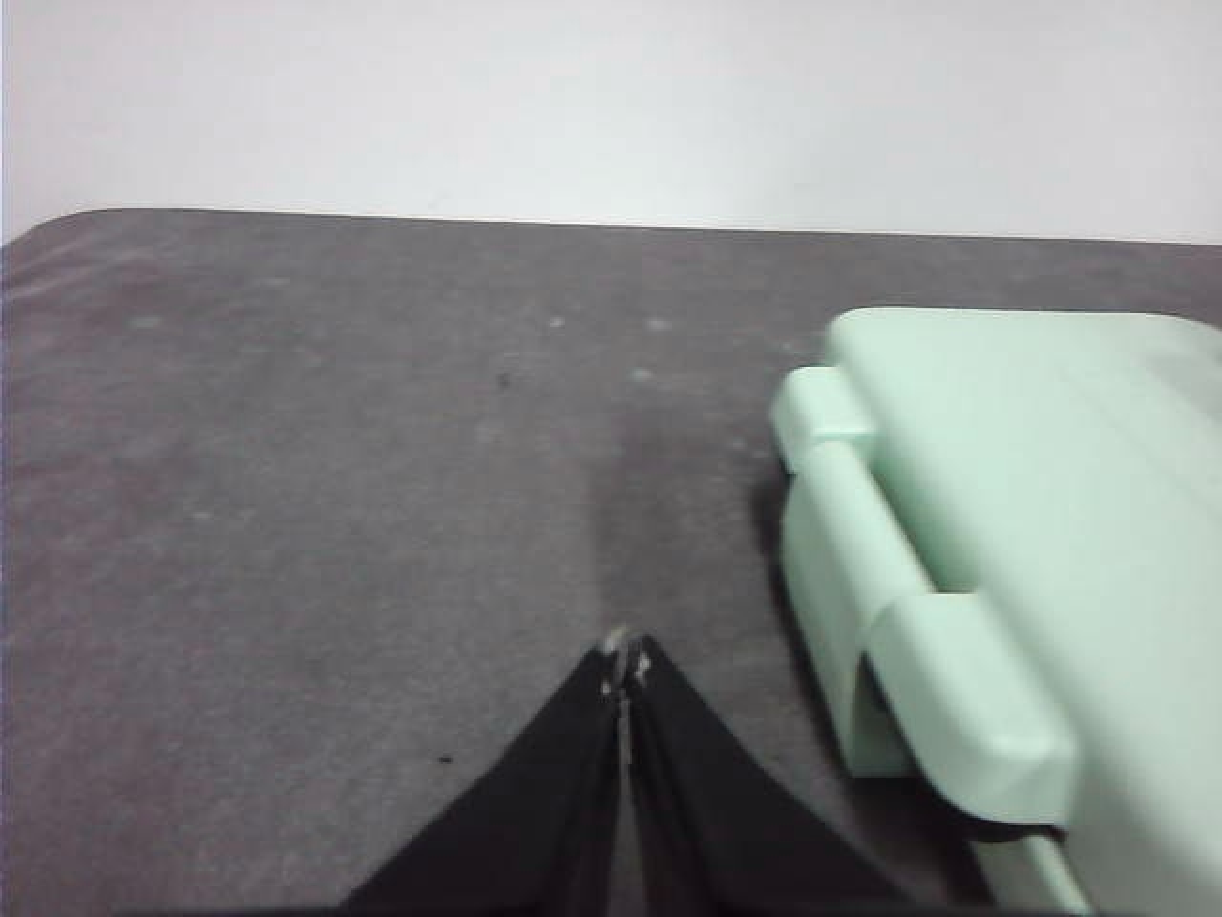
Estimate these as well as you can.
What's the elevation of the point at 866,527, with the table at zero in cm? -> 7.1 cm
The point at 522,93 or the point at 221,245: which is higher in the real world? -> The point at 522,93
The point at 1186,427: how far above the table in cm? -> 8.7 cm
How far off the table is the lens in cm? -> 21.4 cm
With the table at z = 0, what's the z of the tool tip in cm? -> 12.3 cm
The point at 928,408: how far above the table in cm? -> 8.5 cm
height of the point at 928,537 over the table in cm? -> 7.2 cm
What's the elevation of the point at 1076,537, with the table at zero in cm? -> 8.7 cm
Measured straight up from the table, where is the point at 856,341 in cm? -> 8.4 cm
